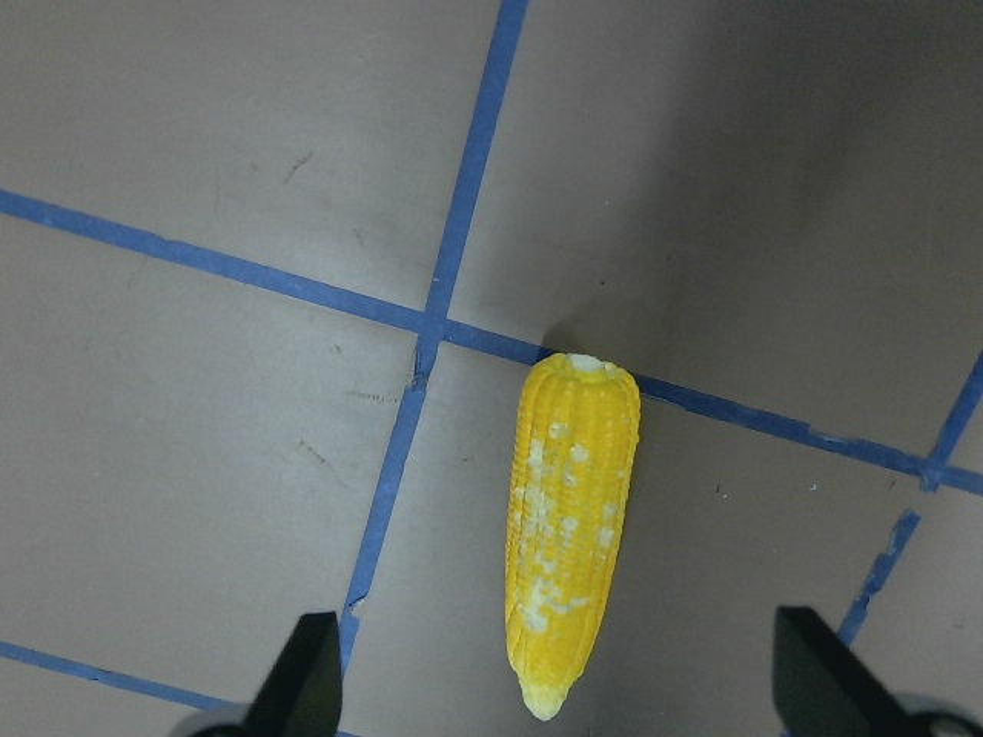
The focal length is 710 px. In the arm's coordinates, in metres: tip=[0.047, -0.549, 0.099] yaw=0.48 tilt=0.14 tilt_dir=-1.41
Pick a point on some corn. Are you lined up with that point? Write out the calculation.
Corn: pixel (578, 406)
Where the gripper would land: (543, 457)
Error right in the image ≈ 0.012 m
Error up in the image ≈ 0.019 m
Image right, in the arm's axes = (cos(yaw), sin(yaw)) = (cos(0.48), sin(0.48)) = (0.887, 0.462)
Image up, in the arm's axes = (-sin(yaw), cos(yaw)) = (-0.462, 0.887)
Move = error right × image right + error up × image up = 0.012 × (0.887, 0.462) + 0.019 × (-0.462, 0.887) = (0.002, 0.022) m
Target = tip + move = (0.047, -0.549) + (0.002, 0.022) = (0.049, -0.527) m
Distance to move = √(0.002² + 0.022²) = 0.022 m
Lined up (within 0.02 m)? 0.022 ≥ 0.02, so no
